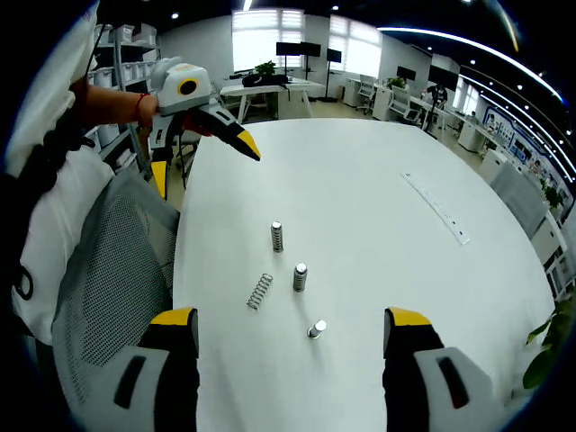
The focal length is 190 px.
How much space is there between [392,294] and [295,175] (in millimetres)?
336

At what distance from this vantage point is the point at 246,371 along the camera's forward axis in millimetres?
178

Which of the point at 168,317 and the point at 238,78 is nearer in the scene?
the point at 168,317

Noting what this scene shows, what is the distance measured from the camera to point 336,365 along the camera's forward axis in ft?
0.605

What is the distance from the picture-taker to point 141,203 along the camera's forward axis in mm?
282

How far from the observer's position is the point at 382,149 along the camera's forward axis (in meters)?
0.581

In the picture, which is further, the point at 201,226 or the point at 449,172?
the point at 449,172

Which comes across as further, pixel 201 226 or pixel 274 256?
pixel 201 226

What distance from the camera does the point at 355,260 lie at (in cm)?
29.2

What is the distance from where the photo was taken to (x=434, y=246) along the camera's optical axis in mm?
307

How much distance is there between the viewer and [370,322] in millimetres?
222

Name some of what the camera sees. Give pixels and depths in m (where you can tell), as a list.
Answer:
- mesh chair (109, 271)
- loose spring (259, 290): 0.257 m
- bare pin (317, 330): 0.176 m

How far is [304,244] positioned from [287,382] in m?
0.216

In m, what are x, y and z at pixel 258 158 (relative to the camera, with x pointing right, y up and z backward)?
(-0.047, 0.091, -0.257)

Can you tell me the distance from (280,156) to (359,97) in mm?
4502

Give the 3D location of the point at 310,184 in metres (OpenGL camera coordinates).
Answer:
(0.042, 0.086, -0.422)

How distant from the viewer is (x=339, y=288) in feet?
0.855

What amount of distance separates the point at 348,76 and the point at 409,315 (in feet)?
17.798
